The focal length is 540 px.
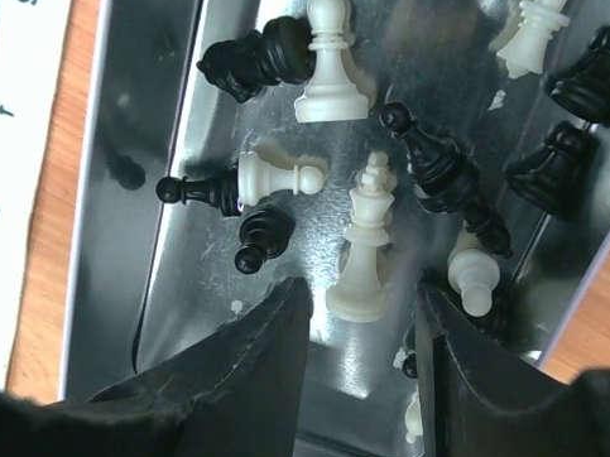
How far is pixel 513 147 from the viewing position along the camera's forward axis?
15.1cm

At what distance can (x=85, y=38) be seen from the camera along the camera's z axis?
168 millimetres

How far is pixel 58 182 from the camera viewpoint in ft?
0.621

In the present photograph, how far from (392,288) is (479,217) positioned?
4.0 centimetres

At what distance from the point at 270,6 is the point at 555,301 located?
10.9 cm

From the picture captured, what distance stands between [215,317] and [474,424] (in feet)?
0.472

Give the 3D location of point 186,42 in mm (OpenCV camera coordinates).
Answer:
(-31, -50, 152)

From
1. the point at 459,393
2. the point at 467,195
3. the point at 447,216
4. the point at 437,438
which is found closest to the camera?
the point at 459,393

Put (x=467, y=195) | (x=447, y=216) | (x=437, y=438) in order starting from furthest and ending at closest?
(x=447, y=216) > (x=467, y=195) > (x=437, y=438)

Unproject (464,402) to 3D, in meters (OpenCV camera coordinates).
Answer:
(0.021, 0.023, 0.068)

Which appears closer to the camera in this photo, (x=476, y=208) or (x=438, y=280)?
(x=476, y=208)

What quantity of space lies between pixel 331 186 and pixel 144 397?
10.2cm

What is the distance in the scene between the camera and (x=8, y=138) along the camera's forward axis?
18.5cm

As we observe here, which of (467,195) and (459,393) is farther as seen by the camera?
(467,195)

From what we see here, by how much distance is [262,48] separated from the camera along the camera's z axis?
141 mm

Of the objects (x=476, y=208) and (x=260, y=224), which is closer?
(x=476, y=208)

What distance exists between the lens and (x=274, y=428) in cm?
11.1

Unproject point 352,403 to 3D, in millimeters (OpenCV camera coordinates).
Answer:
(18, 64, 198)

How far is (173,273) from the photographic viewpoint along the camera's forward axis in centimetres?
19.1

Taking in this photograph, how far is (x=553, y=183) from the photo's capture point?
144 millimetres

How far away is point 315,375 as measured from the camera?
19.6 cm

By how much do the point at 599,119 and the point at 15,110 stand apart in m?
0.172

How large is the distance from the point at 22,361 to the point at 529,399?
20.9 cm
